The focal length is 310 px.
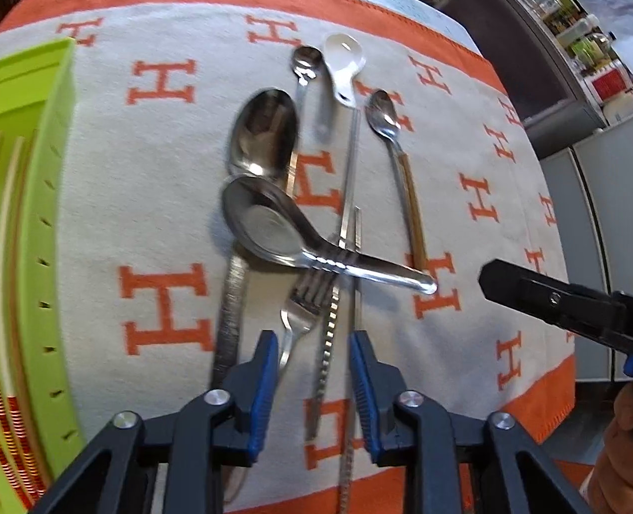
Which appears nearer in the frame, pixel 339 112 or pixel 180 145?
pixel 180 145

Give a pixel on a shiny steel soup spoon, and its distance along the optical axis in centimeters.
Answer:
[271, 229], 15.9 centimeters

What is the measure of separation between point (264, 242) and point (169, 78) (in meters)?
0.137

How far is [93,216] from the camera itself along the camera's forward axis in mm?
133

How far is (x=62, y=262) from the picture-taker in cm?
12.2

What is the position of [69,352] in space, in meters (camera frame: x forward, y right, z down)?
(0.114, -0.126, 0.048)

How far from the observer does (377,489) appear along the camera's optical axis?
15.8cm

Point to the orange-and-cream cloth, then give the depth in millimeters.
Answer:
(161,184), 152 millimeters

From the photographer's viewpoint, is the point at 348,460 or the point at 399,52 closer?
the point at 348,460

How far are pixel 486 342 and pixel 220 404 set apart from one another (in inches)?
8.84

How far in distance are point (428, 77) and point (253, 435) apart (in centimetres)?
34.7

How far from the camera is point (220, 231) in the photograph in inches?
6.30

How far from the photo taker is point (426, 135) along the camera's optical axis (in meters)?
0.245

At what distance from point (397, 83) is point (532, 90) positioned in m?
0.626

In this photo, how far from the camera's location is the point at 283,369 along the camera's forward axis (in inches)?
6.11

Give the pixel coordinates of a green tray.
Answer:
(36, 204)

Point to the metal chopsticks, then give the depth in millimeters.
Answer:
(348, 458), 157 millimeters

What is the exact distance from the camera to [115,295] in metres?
0.131

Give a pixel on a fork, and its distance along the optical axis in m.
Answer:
(303, 310), 0.168 m

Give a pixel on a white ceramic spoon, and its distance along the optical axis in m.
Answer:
(344, 64), 0.218 m

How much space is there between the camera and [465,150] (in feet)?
0.870

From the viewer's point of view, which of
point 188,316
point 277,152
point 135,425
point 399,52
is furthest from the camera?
point 399,52

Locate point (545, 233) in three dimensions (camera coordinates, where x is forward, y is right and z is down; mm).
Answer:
(304, 284, -30)
